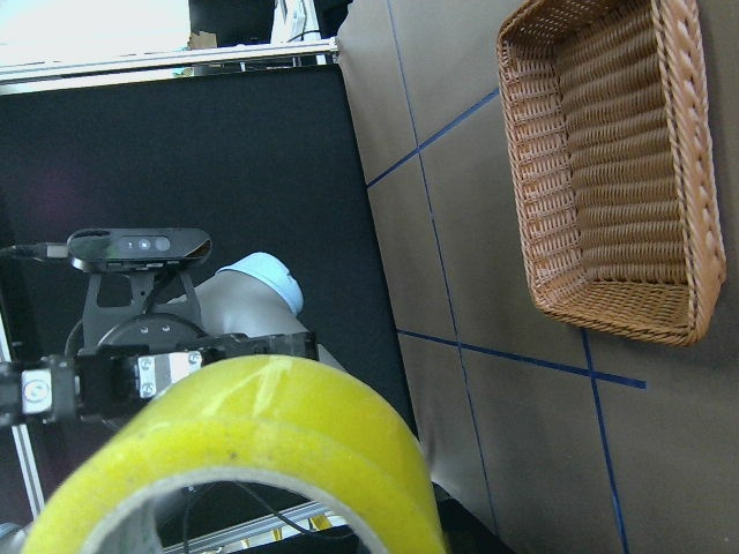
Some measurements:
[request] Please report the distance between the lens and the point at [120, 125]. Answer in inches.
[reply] Approximately 52 in.
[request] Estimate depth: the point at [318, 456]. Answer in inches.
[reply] 5 in from the camera.
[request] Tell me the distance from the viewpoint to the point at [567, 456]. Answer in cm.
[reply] Close to 77 cm.
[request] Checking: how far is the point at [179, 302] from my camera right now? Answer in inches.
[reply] It's 15 in away.
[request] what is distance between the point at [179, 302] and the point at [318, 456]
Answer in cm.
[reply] Just about 28 cm.
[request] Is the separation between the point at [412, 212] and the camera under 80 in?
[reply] Yes.
